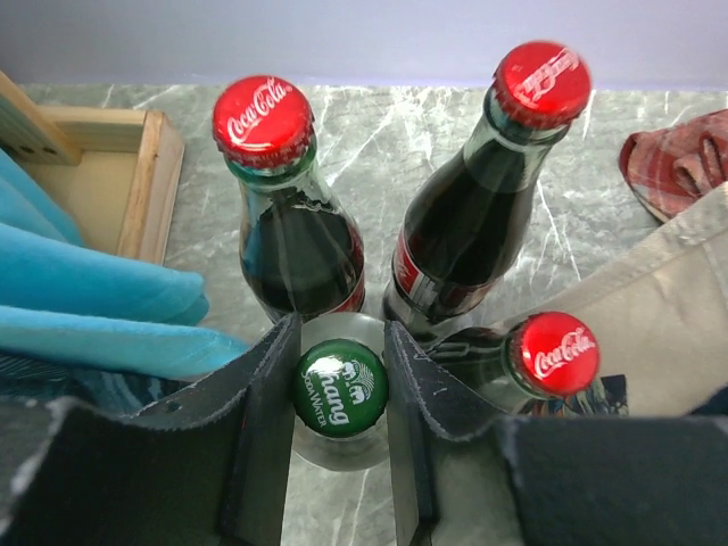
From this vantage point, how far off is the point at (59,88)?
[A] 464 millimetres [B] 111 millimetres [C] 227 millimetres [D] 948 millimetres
A
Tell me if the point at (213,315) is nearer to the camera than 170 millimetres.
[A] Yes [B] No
B
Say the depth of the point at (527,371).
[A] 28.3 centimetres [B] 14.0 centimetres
B
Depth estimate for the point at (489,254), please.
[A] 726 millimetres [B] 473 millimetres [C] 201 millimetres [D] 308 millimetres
C
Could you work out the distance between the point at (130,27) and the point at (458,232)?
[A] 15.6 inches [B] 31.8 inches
A
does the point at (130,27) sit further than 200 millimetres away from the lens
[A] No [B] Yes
B
